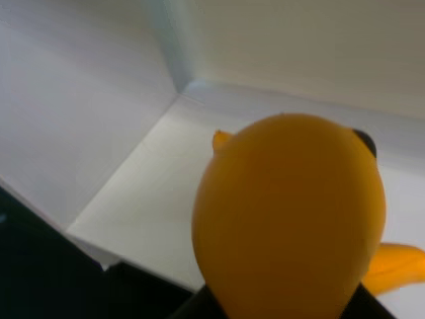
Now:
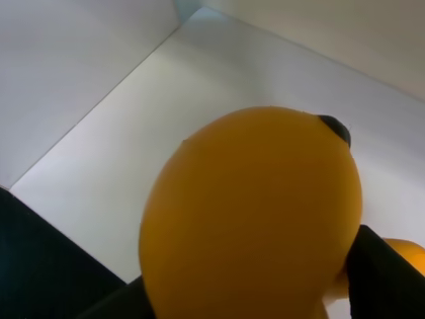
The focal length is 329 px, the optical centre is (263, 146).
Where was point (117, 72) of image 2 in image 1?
[137, 134]
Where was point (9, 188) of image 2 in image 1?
[66, 229]
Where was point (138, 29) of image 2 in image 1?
[149, 101]
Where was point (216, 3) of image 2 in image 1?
[203, 75]
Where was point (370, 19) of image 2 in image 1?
[314, 60]
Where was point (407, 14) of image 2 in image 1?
[336, 51]
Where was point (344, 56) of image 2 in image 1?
[304, 91]
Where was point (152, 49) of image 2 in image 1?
[160, 114]
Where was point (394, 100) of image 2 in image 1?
[347, 114]
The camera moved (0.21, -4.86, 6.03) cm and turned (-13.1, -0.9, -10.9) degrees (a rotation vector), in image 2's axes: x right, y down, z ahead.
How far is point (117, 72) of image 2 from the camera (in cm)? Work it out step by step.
Match in image 1: (137, 134)
Lens distortion: small
With the camera's turn undone = (137, 134) rotated by (13.1, 0.9, 10.9) degrees = (150, 33)
Shift in y = 33 - 72 = -39 px
Pixels from centre = 33 - 146 = -113 px
Depth = (focal length · move down - pixels from centre · move ahead) / shift = (329 · (-4.86) - (-113) · 6.03) / (-39) = (-1598.94 - (-681.39)) / (-39) = -917.55 / (-39) = 23.5 cm
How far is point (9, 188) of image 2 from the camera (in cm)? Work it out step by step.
Match in image 1: (66, 229)
Lens distortion: small
With the camera's turn undone = (66, 229) rotated by (13.1, 0.9, 10.9) degrees = (72, 115)
Shift in y = 115 - 188 = -73 px
Pixels from centre = 115 - 146 = -31 px
Depth = (focal length · move down - pixels from centre · move ahead) / shift = (329 · (-4.86) - (-31) · 6.03) / (-73) = (-1598.94 - (-186.93)) / (-73) = -1412.01 / (-73) = 19.3 cm
